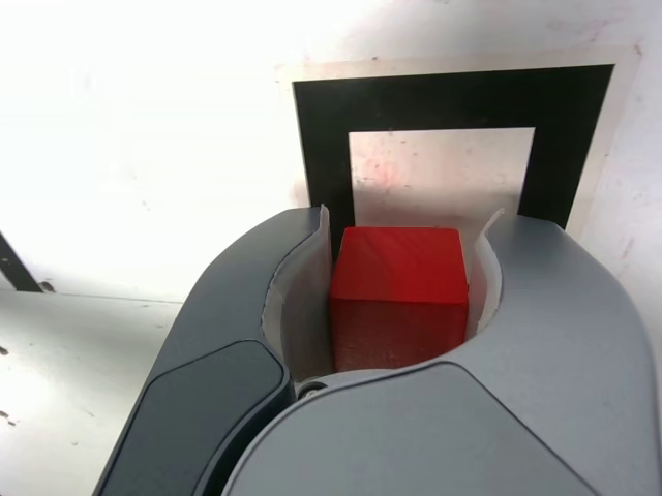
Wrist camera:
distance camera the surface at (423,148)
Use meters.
0.14 m

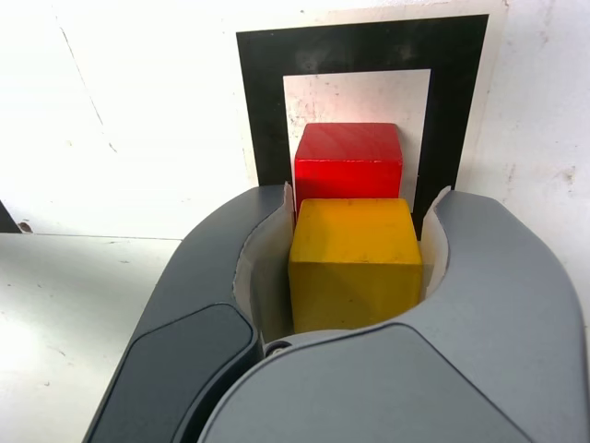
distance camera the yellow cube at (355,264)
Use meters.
0.11 m

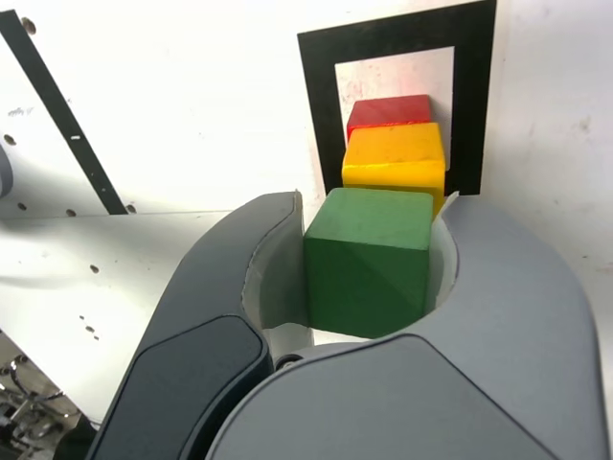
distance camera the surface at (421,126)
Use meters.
0.17 m

